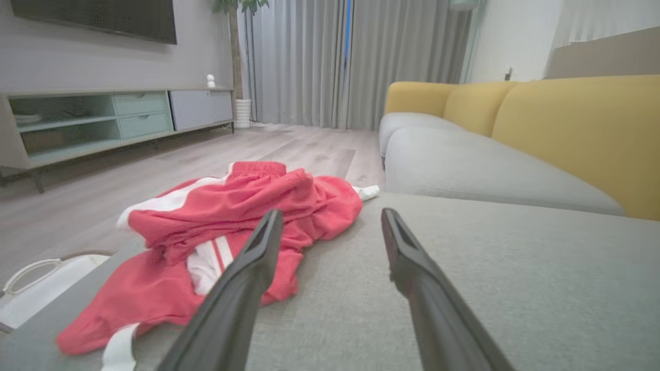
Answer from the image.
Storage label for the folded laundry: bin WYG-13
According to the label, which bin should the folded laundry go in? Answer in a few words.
Bin WYG-13

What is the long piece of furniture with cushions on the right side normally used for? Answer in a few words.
Sitting or lounging

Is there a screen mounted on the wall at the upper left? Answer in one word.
Yes

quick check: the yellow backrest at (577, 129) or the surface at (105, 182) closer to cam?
The yellow backrest at (577, 129).

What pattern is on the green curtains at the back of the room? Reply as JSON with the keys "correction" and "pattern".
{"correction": "The curtains are grey, not green.", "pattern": "plain"}

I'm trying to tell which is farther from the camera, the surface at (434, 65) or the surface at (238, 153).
The surface at (434, 65).

